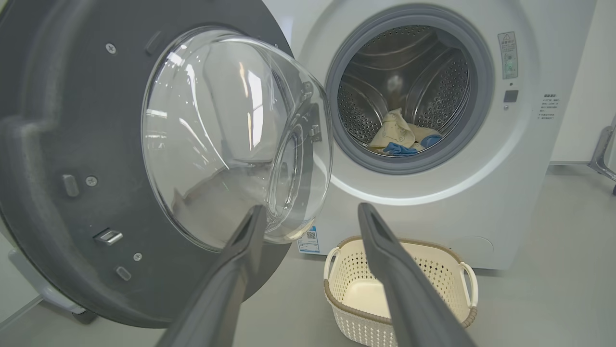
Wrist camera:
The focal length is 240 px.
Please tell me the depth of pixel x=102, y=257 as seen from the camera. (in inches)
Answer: 6.5 in
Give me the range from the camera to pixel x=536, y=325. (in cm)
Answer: 53.0 cm
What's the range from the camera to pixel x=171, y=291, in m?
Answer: 0.211 m
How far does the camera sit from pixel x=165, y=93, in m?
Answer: 0.183 m
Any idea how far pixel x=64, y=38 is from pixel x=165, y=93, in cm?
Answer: 6.5 cm
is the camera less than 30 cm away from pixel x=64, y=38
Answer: Yes
